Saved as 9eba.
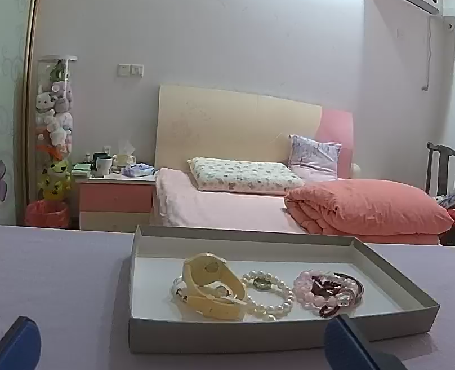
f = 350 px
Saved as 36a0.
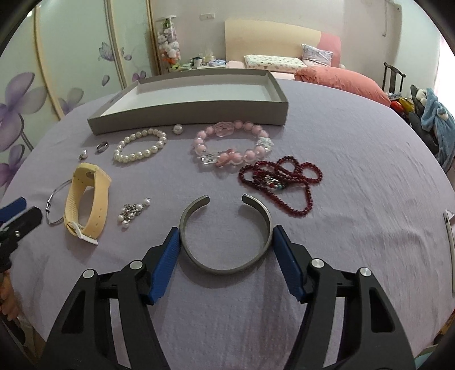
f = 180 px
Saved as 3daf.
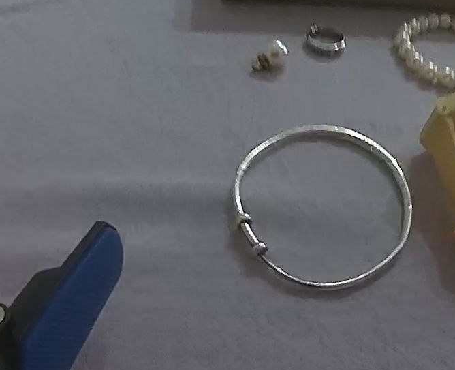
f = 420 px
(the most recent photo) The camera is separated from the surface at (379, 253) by 0.15 metres.
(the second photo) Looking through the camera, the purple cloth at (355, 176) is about 0.16 metres away.
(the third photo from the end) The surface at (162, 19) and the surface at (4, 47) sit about 1.05 metres from each other.
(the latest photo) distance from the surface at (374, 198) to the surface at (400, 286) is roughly 0.04 metres
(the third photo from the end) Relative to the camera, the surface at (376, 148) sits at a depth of 2.77 metres.
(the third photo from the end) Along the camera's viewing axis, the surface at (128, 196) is 1.97 metres out.
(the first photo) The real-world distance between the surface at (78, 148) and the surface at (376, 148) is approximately 2.35 metres.
